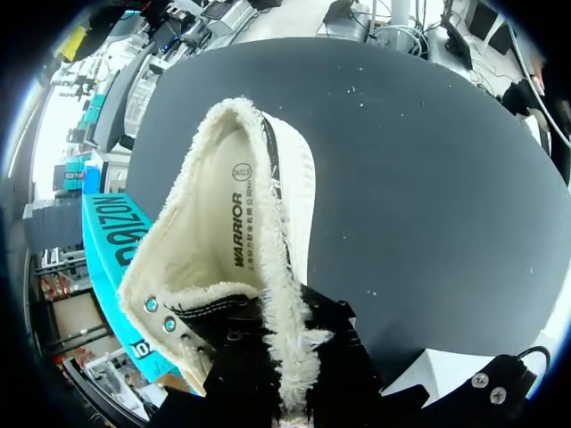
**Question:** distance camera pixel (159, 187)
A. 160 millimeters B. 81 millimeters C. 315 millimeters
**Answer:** C.

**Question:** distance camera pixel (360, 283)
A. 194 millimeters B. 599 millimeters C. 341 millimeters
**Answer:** A.

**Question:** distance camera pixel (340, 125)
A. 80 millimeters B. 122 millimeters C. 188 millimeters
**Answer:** C.

